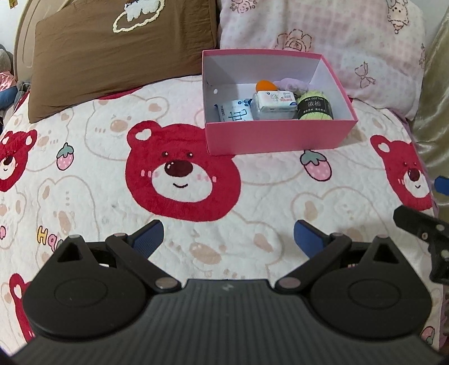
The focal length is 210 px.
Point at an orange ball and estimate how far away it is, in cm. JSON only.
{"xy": [265, 85], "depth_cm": 44.9}
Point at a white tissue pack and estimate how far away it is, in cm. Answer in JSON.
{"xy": [275, 104], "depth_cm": 40.5}
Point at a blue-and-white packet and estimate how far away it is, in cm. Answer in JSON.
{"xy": [234, 112], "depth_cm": 42.7}
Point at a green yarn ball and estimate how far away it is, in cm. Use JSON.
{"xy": [316, 109], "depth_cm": 37.8}
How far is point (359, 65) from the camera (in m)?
0.418
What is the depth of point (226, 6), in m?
0.400
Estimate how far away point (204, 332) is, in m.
0.041
